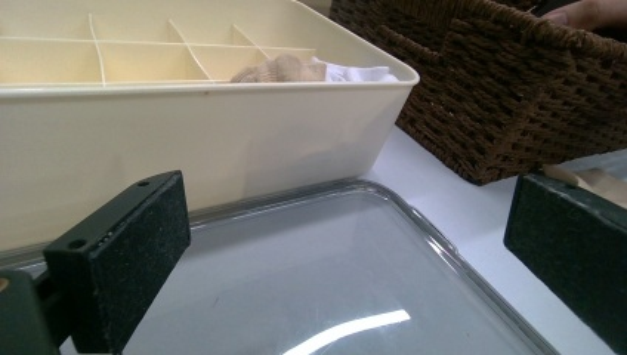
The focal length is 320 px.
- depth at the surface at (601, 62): 8.5 inches.
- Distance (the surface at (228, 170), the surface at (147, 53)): 5.0 inches.
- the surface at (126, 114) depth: 4.7 inches.
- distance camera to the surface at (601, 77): 8.9 inches.
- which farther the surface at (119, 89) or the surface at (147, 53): The surface at (147, 53).
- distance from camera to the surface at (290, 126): 6.5 inches.
